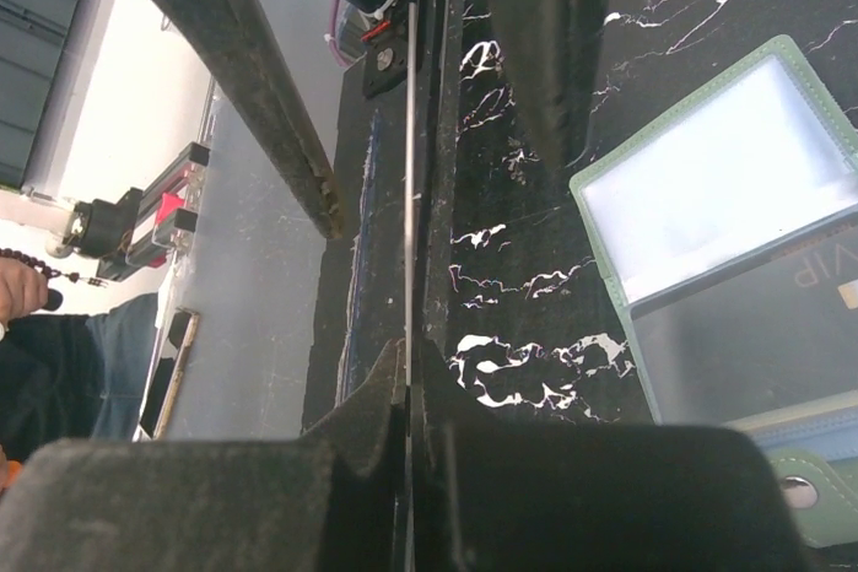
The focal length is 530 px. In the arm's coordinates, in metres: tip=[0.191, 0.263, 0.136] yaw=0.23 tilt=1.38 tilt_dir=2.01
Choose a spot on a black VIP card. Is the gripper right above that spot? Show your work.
Black VIP card: at (798, 327)
Where the gripper would land: (623, 405)
Error right in the image ≈ 0.072 m
Error up in the image ≈ 0.014 m
Image right, in the arm's axes = (cos(yaw), sin(yaw)) = (cos(0.23), sin(0.23)) = (0.974, 0.228)
Image up, in the arm's axes = (-sin(yaw), cos(yaw)) = (-0.228, 0.974)
Move = error right × image right + error up × image up = 0.072 × (0.974, 0.228) + 0.014 × (-0.228, 0.974) = (0.067, 0.030) m
Target = tip + move = (0.191, 0.263) + (0.067, 0.030) = (0.258, 0.293) m
Distance to move = √(0.067² + 0.030²) = 0.073 m
Lined up (within 0.02 m)? 0.073 ≥ 0.02, so no
